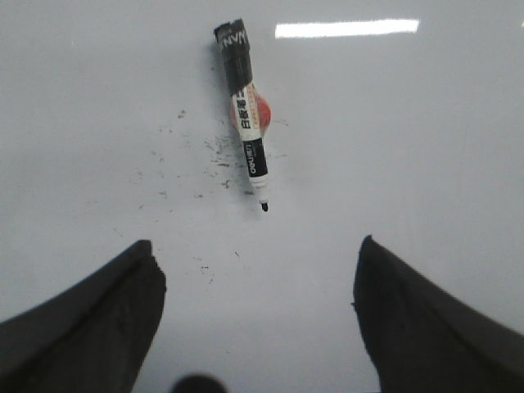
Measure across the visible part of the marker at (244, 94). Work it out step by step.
Physical size ≈ 10.8 cm
Endpoints: (224, 23), (268, 175)
Apparent size = sqrt((268 - 224)^2 + (175 - 23)^2) = 158 px
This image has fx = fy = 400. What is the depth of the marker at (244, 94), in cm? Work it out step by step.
Distance = focal length * physical size / apparent size = 400 * 10.8 / 158 = 27.3 cm
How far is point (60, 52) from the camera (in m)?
0.287
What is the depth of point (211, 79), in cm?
29.7
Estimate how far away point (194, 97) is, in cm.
30.0
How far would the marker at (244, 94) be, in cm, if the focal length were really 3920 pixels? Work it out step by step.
Distance = focal length * physical size / apparent size = 3920 * 10.8 / 158 = 267.9 cm
